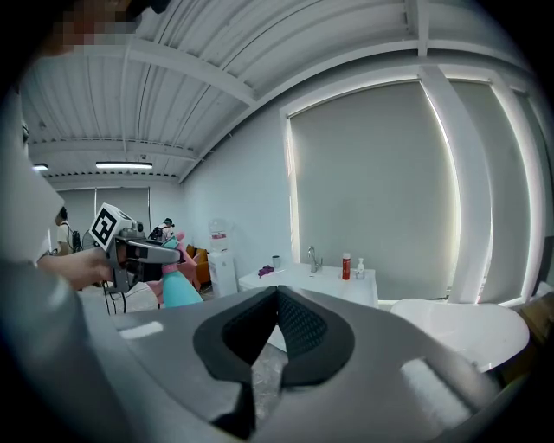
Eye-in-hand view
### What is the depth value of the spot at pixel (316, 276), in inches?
40.6 in.

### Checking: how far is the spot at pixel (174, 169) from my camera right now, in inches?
117.5 in.

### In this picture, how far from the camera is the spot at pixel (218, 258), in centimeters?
161.3 cm.

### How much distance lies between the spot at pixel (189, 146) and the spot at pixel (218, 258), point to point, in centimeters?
229.0 cm.

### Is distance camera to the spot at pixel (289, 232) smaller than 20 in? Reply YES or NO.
NO.

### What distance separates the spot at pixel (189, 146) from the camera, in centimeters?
213.3 cm.

